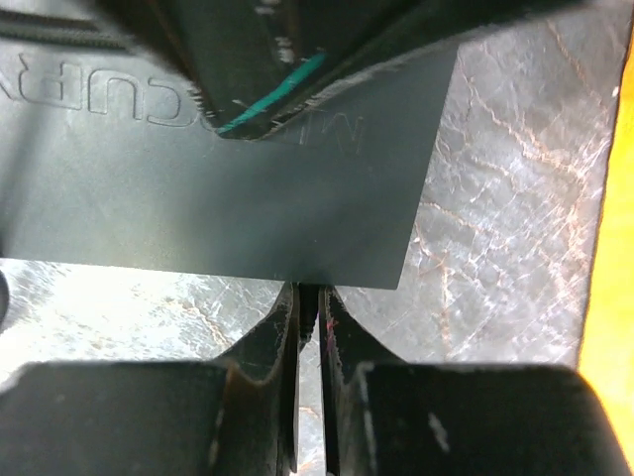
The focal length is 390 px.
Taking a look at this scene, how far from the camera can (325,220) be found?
0.403 ft

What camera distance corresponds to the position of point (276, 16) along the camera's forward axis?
0.059 metres

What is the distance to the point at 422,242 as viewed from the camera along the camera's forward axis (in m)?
0.162

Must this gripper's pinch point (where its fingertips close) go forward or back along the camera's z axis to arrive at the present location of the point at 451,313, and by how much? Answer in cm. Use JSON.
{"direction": "forward", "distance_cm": 2.8}

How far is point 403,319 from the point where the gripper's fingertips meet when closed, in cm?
5.0

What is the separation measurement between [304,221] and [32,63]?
82 millimetres

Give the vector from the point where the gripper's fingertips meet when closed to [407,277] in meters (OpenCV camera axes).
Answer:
(0.041, -0.004, 0.017)

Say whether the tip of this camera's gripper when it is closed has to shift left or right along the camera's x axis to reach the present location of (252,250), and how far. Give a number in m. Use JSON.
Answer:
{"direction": "left", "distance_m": 0.018}

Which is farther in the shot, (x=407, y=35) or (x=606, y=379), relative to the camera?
(x=606, y=379)

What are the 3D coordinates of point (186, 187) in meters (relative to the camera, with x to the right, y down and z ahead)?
(-0.037, -0.015, 0.112)

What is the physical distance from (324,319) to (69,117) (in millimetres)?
87

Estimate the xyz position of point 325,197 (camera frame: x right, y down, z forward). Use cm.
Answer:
(0.3, -1.3, 12.1)

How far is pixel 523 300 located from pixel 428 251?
60 mm

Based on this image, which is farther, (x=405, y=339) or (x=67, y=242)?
(x=405, y=339)

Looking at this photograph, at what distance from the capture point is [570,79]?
151 mm

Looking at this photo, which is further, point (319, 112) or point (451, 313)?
point (451, 313)

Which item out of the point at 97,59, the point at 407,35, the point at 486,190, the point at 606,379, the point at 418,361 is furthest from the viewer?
the point at 606,379

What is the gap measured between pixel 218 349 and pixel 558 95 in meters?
0.171

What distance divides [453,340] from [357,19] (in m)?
0.158

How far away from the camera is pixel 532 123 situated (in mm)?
154

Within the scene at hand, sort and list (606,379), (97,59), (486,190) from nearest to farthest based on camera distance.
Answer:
(97,59) → (486,190) → (606,379)

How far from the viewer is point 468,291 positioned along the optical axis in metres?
0.175

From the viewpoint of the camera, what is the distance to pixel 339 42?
2.63 inches

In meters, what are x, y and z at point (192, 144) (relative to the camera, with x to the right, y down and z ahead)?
(-0.034, -0.026, 0.108)

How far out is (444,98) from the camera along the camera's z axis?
11.9cm

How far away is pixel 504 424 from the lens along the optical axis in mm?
31
